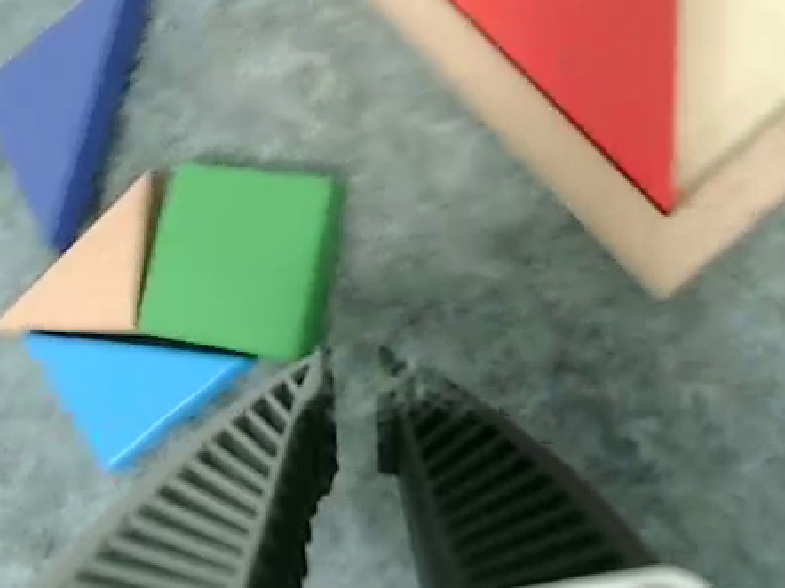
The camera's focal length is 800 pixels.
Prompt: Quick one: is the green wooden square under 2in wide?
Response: Yes

